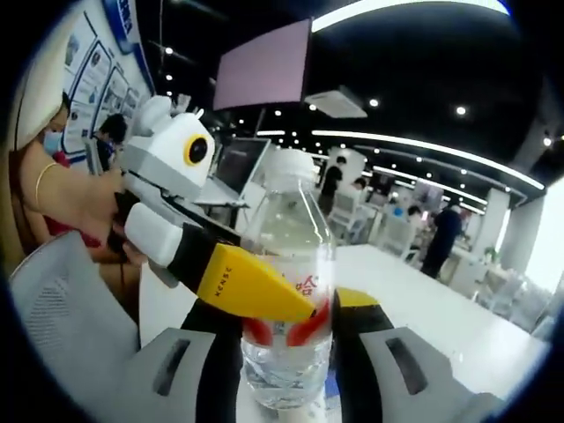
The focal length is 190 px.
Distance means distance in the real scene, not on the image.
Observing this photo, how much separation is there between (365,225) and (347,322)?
3.48m

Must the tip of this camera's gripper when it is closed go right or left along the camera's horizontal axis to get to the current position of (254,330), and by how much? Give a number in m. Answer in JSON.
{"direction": "left", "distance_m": 0.028}

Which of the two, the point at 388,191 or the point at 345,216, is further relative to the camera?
the point at 388,191

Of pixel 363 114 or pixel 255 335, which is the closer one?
pixel 255 335

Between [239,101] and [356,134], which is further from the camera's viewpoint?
[356,134]

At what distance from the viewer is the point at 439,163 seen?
3.82 metres

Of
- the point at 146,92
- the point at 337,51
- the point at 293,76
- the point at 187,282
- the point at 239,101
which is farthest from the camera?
the point at 146,92

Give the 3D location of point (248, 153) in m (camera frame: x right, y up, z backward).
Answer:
(-0.148, 0.211, -0.706)

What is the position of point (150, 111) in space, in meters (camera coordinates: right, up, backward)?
(-0.103, 0.073, -0.100)

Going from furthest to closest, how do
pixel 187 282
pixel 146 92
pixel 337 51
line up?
pixel 146 92
pixel 337 51
pixel 187 282

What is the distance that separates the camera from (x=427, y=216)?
8.593 feet

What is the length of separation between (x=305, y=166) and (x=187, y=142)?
0.09m

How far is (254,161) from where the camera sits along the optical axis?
2.128ft

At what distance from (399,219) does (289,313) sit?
8.500 feet

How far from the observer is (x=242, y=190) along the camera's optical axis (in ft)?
2.09

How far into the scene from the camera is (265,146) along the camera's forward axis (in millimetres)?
633

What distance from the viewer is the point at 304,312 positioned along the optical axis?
75 mm

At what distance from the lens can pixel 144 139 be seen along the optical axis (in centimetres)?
9.6

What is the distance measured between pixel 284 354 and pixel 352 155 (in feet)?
20.31

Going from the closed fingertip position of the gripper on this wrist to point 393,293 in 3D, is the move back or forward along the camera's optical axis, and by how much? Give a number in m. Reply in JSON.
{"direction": "forward", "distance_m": 0.414}

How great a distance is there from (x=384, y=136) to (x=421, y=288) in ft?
14.10

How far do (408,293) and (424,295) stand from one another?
96 millimetres

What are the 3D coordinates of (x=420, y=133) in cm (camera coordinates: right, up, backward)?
(300.5, 165.7, -315.7)

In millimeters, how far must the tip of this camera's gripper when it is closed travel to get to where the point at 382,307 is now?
500

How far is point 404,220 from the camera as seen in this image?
2102mm

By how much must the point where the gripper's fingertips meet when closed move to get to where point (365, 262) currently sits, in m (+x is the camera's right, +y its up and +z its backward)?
(0.358, -0.202, -0.671)

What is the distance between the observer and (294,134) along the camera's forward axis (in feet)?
17.79
